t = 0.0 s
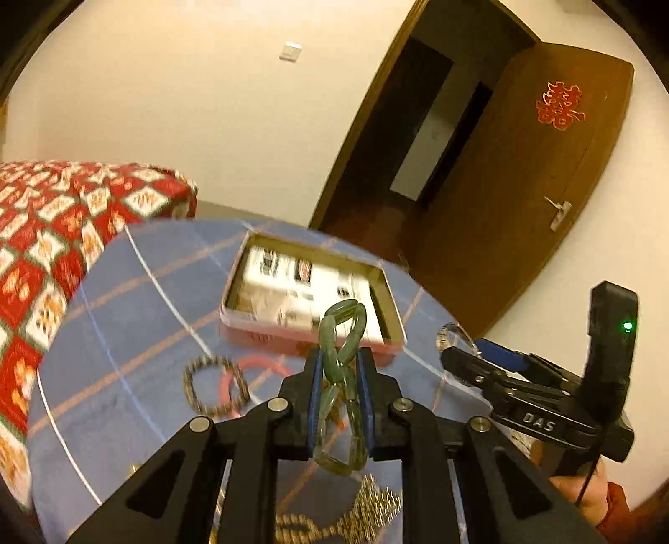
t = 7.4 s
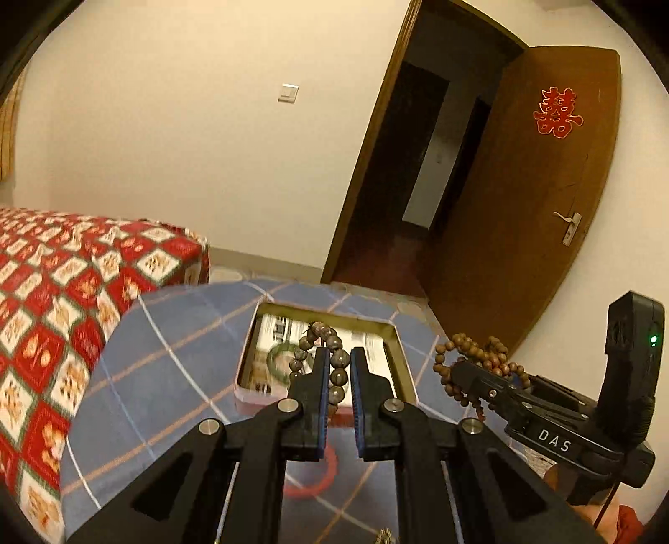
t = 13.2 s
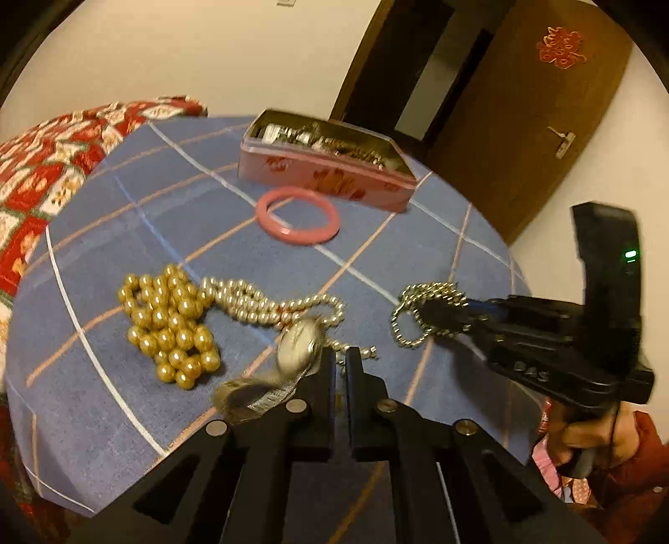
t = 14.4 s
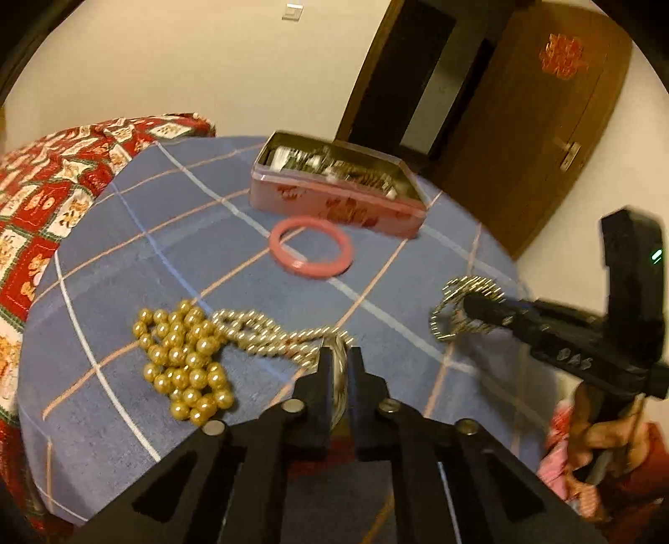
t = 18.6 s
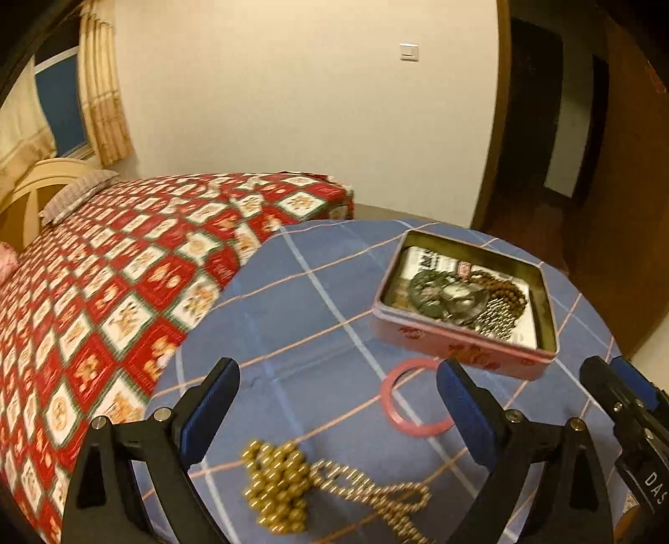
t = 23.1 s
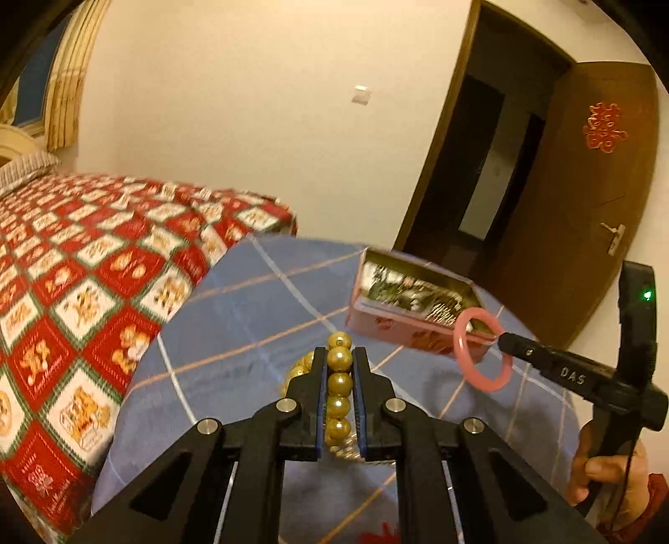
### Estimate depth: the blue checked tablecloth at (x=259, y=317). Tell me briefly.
27.3 centimeters, roughly.

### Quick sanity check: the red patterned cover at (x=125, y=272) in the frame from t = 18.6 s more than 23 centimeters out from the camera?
yes

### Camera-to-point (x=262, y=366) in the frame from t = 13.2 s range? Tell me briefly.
Point (x=262, y=366) in the frame from t = 13.2 s sits about 13.5 centimeters away.

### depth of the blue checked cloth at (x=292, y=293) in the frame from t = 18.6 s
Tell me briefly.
Depth: 29.9 centimeters.

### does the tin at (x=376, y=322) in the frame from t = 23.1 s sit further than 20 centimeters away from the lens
yes

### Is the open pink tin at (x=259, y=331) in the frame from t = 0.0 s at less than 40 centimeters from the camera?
yes

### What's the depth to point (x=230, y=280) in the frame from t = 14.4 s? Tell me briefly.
Roughly 18.1 centimeters.

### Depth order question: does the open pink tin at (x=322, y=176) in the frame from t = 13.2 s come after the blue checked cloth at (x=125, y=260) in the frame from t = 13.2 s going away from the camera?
yes

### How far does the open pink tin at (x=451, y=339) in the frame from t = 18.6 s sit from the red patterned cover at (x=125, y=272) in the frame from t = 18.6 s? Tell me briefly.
I'd say 49.7 centimeters.

